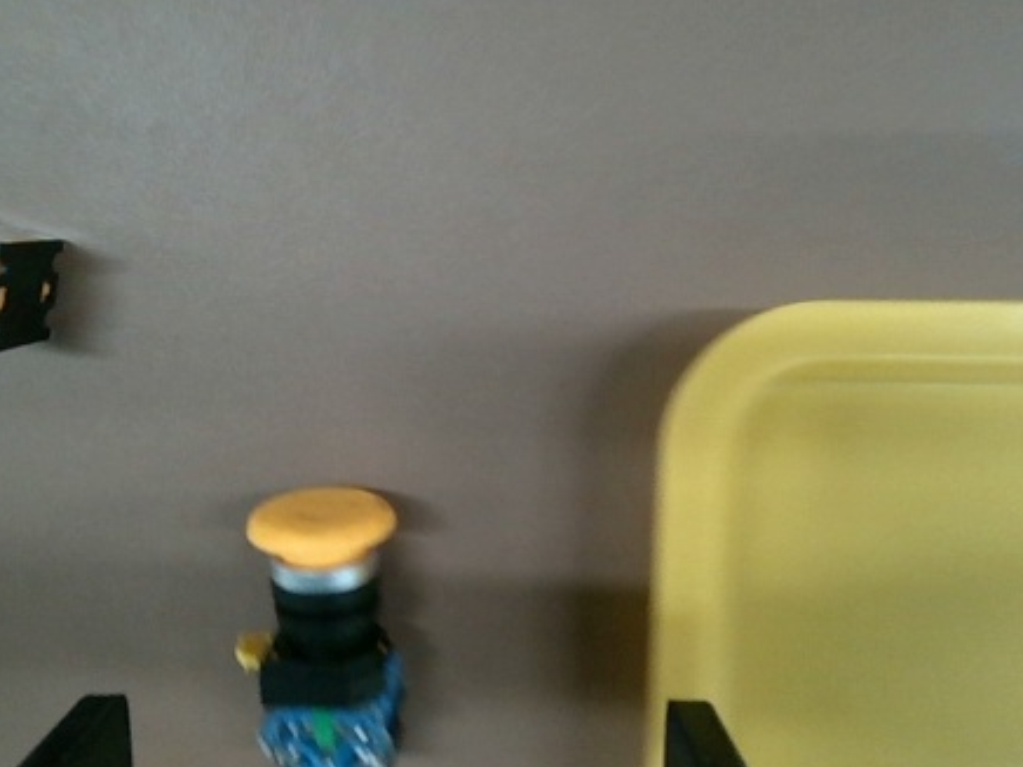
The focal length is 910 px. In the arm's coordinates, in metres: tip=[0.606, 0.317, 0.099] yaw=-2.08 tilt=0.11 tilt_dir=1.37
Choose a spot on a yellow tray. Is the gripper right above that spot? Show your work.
Yellow tray: at (935, 524)
Spot straight below the gripper: (461, 549)
Error right in the image ≈ 0.131 m
Error up in the image ≈ 0.009 m
Image right, in the arm's axes = (cos(yaw), sin(yaw)) = (cos(-2.08), sin(-2.08)) = (-0.487, -0.873)
Image up, in the arm's axes = (-sin(yaw), cos(yaw)) = (0.873, -0.487)
Move = error right × image right + error up × image up = 0.131 × (-0.487, -0.873) + 0.009 × (0.873, -0.487) = (-0.056, -0.119) m
Goal = tip + move = (0.606, 0.317) + (-0.056, -0.119) = (0.550, 0.198) m
Distance to move = √((-0.056)² + (-0.119)²) = 0.132 m
Lined up (within 0.02 m)? 0.132 ≥ 0.02, so no
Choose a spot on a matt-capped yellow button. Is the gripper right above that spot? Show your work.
Matt-capped yellow button: at (317, 528)
Spot straight below the gripper: (461, 549)
Error right in the image ≈ -0.034 m
Error up in the image ≈ 0.014 m
Image right, in the arm's axes = (cos(yaw), sin(yaw)) = (cos(-2.08), sin(-2.08)) = (-0.487, -0.873)
Image up, in the arm's axes = (-sin(yaw), cos(yaw)) = (0.873, -0.487)
Move = error right × image right + error up × image up = -0.034 × (-0.487, -0.873) + 0.014 × (0.873, -0.487) = (0.029, 0.023) m
Goal = tip + move = (0.606, 0.317) + (0.029, 0.023) = (0.635, 0.340) m
Distance to move = √(0.029² + 0.023²) = 0.037 m
Lined up (within 0.02 m)? 0.037 ≥ 0.02, so no
